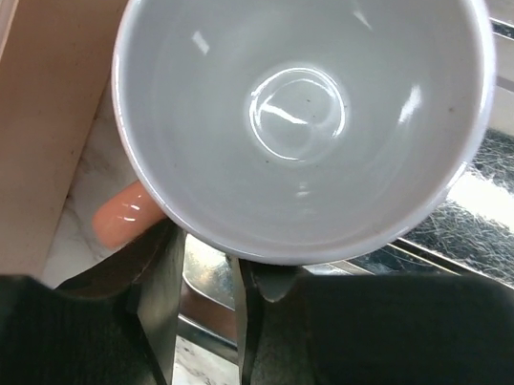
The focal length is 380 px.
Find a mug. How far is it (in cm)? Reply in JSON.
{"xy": [303, 75], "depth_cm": 16.5}
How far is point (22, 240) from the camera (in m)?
0.161
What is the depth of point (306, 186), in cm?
13.0
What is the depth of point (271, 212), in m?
0.110
